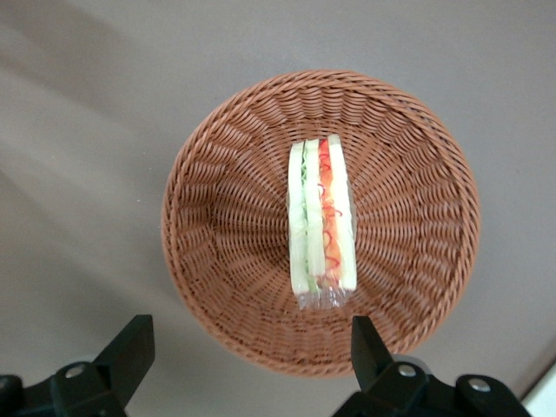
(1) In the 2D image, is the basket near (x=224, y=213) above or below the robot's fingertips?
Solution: Above.
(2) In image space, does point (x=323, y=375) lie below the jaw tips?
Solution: Yep.
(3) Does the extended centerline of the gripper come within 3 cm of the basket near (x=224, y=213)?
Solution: Nope.
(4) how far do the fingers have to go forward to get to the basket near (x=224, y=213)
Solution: Around 7.8 in.
